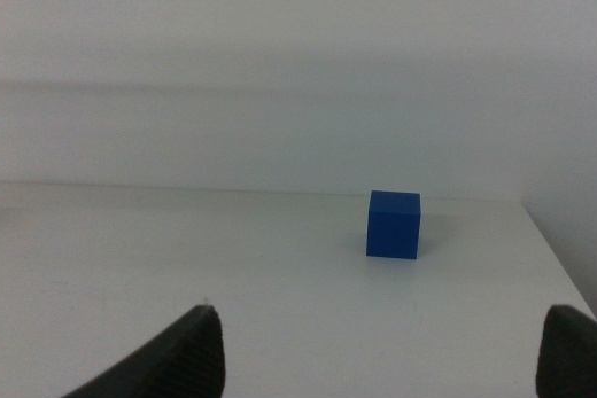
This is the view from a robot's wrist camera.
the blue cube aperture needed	50 millimeters.
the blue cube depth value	498 millimeters.
